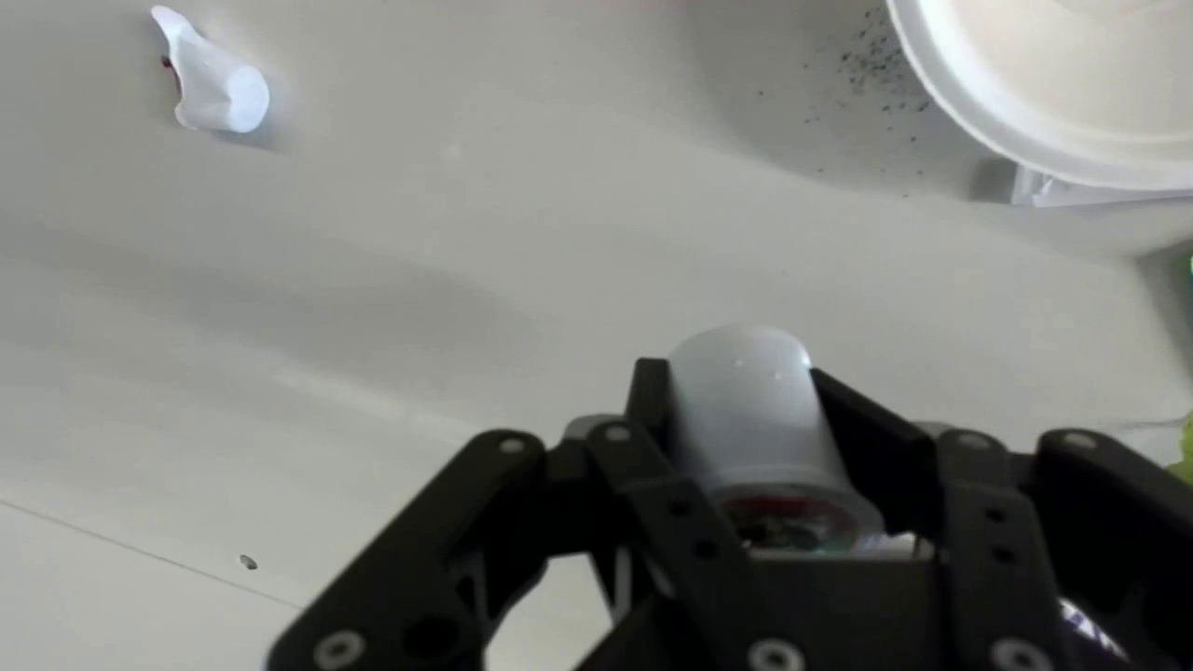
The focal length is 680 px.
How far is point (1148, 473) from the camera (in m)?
0.11
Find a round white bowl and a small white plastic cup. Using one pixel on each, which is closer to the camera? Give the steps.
Round white bowl: pixel (993, 122), depth ≈ 18.2 cm
Small white plastic cup: pixel (219, 89), depth ≈ 26.8 cm
Compare the depths: 18.2 < 26.8
Answer: round white bowl
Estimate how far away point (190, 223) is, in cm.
33.1
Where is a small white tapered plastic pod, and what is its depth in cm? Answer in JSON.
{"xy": [747, 415], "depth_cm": 14.0}
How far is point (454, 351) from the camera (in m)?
0.33
